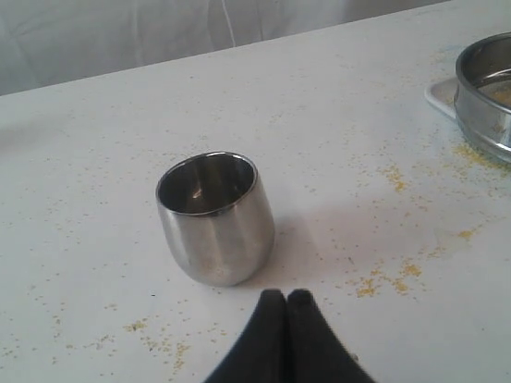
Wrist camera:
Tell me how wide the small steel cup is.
My estimate is 6.9 cm.
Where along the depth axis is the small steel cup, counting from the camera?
The camera is 28.2 cm from the small steel cup.
